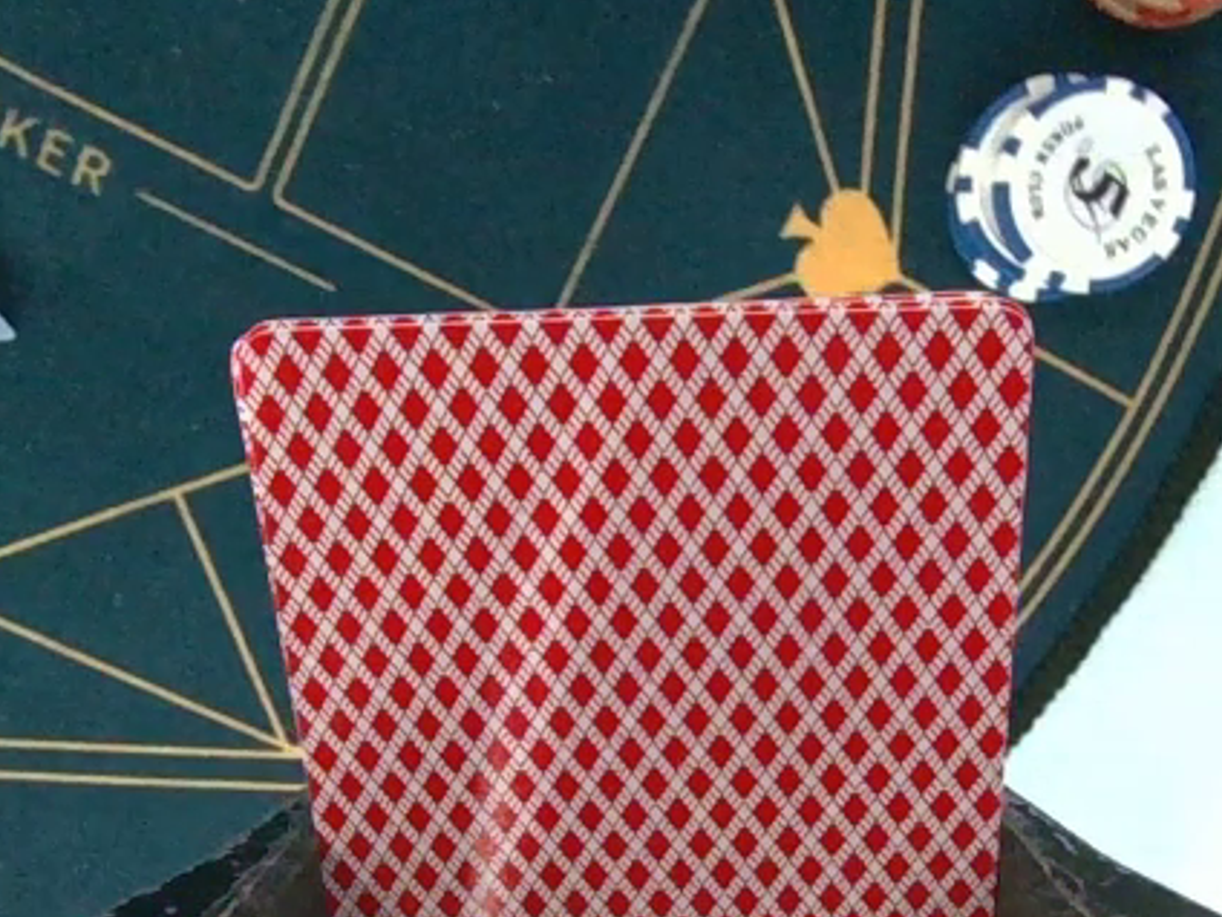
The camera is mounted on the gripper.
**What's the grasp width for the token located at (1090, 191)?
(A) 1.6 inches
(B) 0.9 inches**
(A) 1.6 inches

